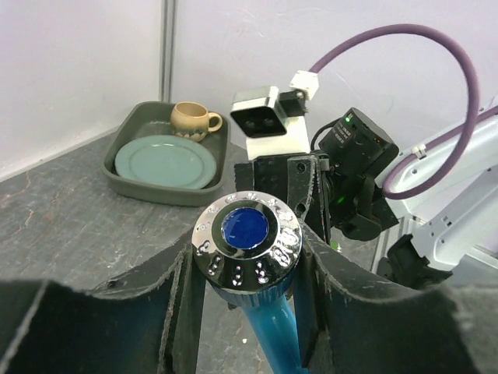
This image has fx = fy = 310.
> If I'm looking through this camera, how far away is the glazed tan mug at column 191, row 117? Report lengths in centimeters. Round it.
Roughly 75 cm.
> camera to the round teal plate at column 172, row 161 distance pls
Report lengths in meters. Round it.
Roughly 0.71 m.
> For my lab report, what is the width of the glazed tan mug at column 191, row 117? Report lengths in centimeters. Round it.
Roughly 13 cm.
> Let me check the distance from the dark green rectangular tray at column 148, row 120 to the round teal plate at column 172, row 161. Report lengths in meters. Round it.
Roughly 0.20 m.
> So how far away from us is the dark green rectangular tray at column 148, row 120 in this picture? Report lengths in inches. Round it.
Roughly 33 in.
